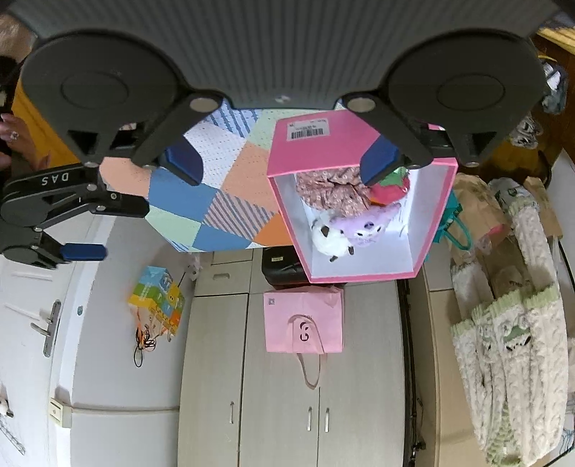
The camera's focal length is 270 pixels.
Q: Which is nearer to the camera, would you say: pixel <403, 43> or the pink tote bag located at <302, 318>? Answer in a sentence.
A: Pixel <403, 43> is closer.
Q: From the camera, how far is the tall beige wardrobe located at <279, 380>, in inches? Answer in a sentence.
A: Its depth is about 40.4 inches.
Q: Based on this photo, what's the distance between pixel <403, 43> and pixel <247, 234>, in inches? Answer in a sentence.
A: It's about 21.1 inches.
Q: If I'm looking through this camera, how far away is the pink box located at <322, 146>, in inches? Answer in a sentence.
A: It's roughly 10.4 inches from the lens.
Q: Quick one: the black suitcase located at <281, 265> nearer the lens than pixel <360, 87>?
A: No
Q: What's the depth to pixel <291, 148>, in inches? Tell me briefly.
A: Somewhere near 10.8 inches.
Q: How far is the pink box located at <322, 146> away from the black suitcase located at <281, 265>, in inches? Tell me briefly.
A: Best guess: 31.4 inches.
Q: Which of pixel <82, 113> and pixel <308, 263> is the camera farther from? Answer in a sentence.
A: Pixel <308, 263> is deeper.
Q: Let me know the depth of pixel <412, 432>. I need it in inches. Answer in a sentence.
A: The camera is 35.8 inches from pixel <412, 432>.
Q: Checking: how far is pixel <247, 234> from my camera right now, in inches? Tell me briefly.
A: 22.1 inches from the camera.
